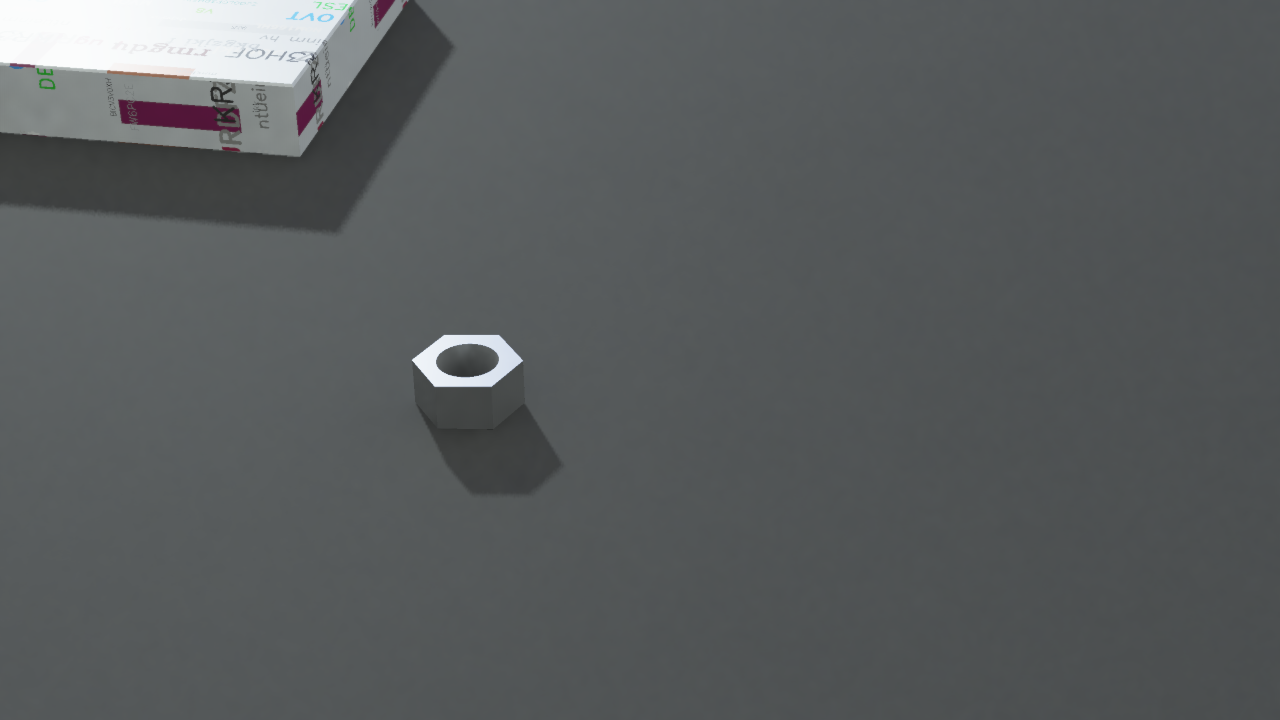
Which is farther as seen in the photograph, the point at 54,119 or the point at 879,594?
the point at 54,119

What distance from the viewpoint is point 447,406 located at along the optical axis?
1.949 feet

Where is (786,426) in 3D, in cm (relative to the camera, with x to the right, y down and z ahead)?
(3.9, 1.8, 59.8)

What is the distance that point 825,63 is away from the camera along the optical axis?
789 mm

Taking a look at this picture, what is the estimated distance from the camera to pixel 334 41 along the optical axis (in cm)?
75.5

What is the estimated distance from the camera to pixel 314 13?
30.12 inches

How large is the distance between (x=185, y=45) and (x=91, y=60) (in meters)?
0.03

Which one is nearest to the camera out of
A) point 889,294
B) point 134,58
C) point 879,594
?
point 879,594

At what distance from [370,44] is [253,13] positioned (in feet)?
0.15

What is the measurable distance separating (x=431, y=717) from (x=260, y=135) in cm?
28.4

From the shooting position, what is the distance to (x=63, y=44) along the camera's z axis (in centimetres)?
74.6

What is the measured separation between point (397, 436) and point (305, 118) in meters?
0.17

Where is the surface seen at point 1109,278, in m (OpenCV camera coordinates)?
(0.137, -0.024, 0.661)

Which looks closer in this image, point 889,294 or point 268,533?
point 268,533

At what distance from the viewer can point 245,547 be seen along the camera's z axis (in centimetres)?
55.5

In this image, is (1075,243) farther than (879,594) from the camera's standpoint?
Yes

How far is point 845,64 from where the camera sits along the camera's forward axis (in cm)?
78.8

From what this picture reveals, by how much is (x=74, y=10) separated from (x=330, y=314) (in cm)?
19.1

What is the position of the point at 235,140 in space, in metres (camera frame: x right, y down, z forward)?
(-0.131, -0.071, 0.733)

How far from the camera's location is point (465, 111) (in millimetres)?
760

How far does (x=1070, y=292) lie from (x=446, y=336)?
183mm

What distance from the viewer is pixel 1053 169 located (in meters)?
0.72

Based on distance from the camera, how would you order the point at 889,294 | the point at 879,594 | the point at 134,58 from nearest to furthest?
the point at 879,594, the point at 889,294, the point at 134,58
